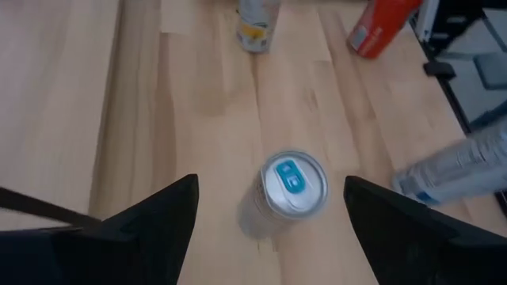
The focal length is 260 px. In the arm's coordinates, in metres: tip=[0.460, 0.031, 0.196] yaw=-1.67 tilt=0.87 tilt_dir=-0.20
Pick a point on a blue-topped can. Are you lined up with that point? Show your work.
Blue-topped can: pixel (283, 199)
Going straight down, the gripper lands at: (243, 250)
Gap right in the image ≈ 0.018 m
Gap up in the image ≈ 0.018 m
Image right, in the arm's axes = (cos(yaw), sin(yaw)) = (cos(-1.67), sin(-1.67)) = (-0.099, -0.995)
Image up, in the arm's axes = (-sin(yaw), cos(yaw)) = (0.995, -0.099)
Move = gap right · image right + gap up · image up = 0.018 · (-0.099, -0.995) + 0.018 · (0.995, -0.099) = (0.016, -0.020) m
Target = tip + move = (0.460, 0.031) + (0.016, -0.020) = (0.476, 0.011) m
Length of the move = √(0.016² + (-0.020)²) = 0.026 m
Lined up (within 0.02 m)? 0.026 ≥ 0.02, so no
